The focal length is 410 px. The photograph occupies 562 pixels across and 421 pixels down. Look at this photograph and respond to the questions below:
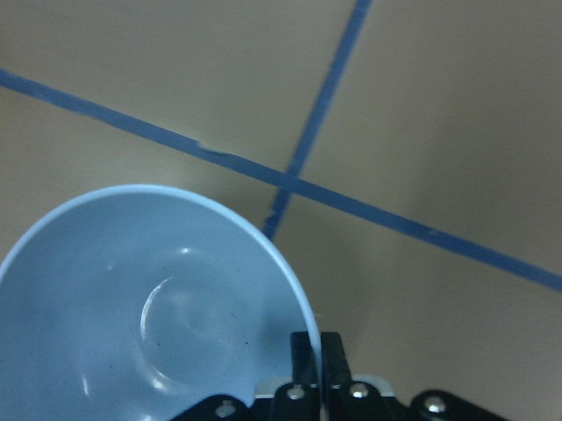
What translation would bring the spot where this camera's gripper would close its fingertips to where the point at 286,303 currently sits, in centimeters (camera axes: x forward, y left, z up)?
(2.6, 1.1, 1.6)

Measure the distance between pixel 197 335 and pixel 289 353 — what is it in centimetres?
5.6

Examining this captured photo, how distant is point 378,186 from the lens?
0.265m

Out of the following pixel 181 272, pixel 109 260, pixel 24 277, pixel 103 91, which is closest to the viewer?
pixel 24 277

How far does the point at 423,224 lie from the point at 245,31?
0.171 meters

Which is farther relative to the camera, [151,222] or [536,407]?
[536,407]

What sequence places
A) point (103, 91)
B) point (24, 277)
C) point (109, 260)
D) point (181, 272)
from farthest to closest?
point (103, 91) → point (181, 272) → point (109, 260) → point (24, 277)

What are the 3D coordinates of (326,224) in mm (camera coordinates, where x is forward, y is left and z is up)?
(265, -28, -8)

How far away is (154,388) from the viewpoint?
0.668ft

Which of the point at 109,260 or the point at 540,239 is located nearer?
the point at 109,260

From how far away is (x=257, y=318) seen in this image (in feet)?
0.673

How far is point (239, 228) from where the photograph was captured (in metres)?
0.182

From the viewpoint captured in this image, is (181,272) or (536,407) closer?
(181,272)

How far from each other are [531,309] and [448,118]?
0.449 feet

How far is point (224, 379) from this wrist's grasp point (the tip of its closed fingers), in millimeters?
73

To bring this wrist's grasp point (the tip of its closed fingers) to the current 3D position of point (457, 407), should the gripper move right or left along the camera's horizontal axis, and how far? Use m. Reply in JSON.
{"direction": "right", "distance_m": 0.032}

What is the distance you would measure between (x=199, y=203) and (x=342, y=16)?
178 millimetres

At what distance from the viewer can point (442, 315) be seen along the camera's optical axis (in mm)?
267

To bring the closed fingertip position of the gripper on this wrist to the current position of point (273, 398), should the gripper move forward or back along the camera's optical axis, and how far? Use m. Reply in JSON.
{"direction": "back", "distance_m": 0.049}

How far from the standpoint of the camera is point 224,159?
10.37 inches

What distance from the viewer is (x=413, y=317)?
0.267 meters

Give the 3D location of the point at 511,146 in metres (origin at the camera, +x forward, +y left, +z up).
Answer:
(0.265, -0.149, 0.043)

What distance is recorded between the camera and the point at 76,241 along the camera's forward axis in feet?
0.563

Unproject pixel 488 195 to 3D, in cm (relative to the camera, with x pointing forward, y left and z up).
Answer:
(26.6, -13.4, 1.1)

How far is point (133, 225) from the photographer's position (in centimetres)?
17.8

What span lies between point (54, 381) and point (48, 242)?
6.4 centimetres

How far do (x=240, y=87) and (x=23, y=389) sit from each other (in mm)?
198
